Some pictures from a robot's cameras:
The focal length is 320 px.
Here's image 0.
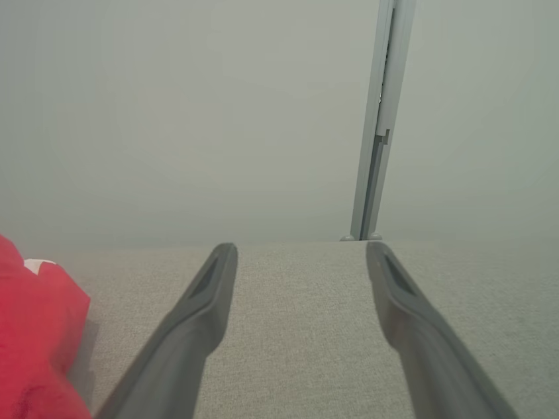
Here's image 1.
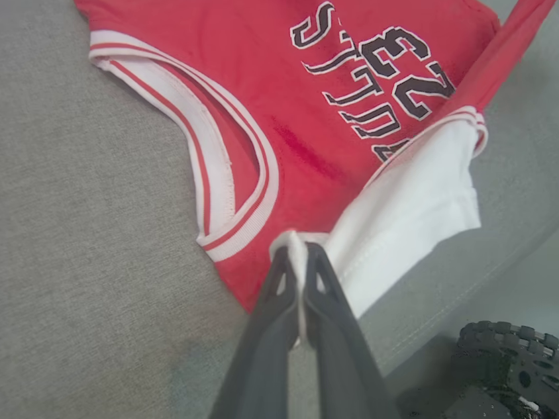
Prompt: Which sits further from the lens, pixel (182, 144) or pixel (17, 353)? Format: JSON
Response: {"result": "pixel (182, 144)"}

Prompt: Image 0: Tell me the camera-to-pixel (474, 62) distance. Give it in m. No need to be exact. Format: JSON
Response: {"result_m": 0.68}

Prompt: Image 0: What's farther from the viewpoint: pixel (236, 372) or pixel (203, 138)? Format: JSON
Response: {"result": "pixel (203, 138)"}

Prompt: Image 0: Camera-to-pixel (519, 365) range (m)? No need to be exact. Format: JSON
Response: {"result_m": 0.25}

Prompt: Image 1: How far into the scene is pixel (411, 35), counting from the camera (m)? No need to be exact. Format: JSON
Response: {"result_m": 0.30}

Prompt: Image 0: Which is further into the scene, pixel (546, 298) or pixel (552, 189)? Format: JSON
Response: {"result": "pixel (552, 189)"}

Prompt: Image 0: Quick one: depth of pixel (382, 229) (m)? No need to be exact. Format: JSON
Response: {"result_m": 0.80}

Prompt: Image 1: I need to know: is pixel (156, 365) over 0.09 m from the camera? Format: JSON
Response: {"result": true}

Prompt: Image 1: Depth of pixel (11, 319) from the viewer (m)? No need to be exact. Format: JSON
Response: {"result_m": 0.16}

